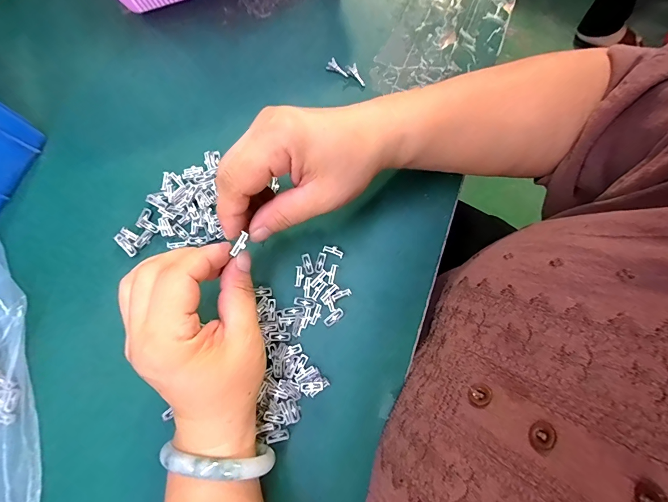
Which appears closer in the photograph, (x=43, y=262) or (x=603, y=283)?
(x=603, y=283)

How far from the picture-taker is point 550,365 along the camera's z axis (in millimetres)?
185

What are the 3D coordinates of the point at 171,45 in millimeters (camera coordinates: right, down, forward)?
(-151, -191, 321)

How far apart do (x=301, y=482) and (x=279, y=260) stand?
16.2cm

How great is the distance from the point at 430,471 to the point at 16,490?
28.3cm

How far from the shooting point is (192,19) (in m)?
0.325

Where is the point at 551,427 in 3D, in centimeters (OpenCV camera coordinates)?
(10.8, 8.8, 17.1)

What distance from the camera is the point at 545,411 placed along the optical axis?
17.7 cm

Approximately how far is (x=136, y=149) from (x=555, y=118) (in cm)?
33.5

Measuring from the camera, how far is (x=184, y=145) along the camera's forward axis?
30.2cm

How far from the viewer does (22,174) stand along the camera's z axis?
30.0 cm

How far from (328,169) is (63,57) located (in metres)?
0.315

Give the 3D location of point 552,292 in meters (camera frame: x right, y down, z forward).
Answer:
(0.127, 0.024, 0.202)

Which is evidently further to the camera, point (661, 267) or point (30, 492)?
point (30, 492)

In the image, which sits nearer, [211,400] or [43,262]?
[211,400]

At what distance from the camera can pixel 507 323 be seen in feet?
0.692

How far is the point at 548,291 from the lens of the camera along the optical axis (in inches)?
8.00

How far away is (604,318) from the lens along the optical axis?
178 millimetres

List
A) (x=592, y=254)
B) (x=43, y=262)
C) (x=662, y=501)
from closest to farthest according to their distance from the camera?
1. (x=662, y=501)
2. (x=592, y=254)
3. (x=43, y=262)

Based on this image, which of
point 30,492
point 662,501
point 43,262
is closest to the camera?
point 662,501

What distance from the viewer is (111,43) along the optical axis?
327mm

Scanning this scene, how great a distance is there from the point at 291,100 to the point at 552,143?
0.696ft

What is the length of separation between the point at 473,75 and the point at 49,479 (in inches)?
16.66
